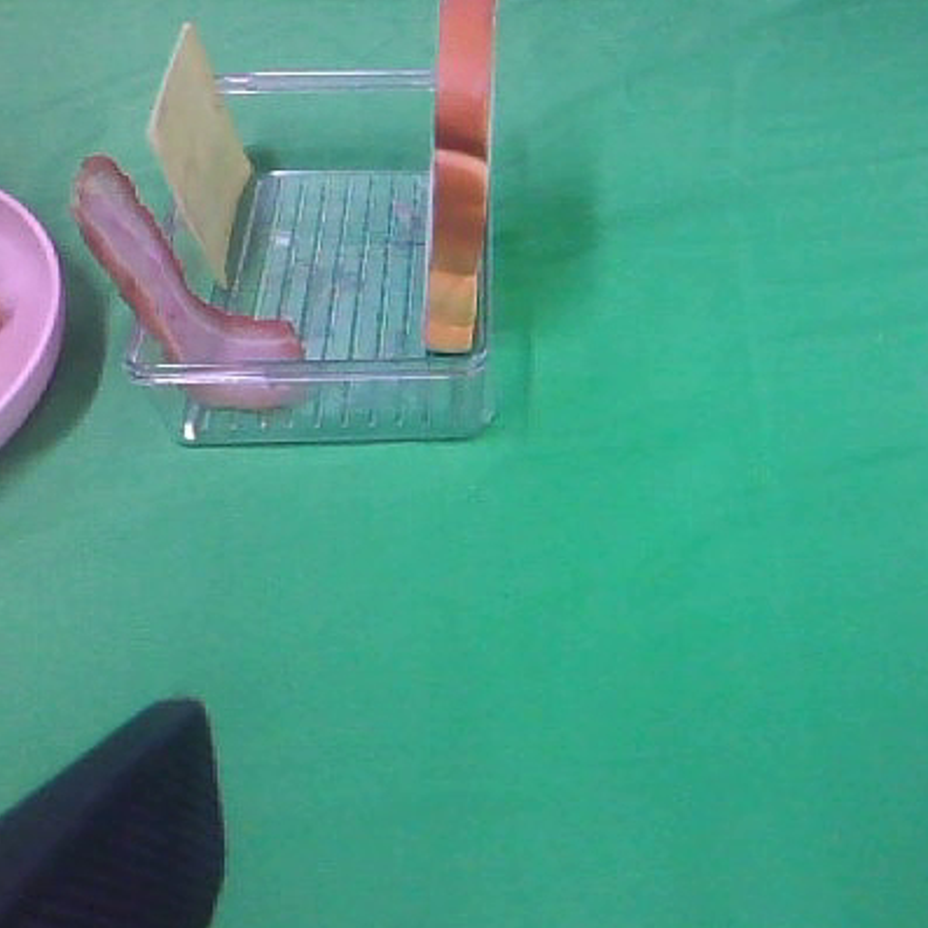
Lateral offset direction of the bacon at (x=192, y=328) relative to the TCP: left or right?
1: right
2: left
2

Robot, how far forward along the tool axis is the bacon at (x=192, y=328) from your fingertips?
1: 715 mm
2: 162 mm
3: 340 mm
3

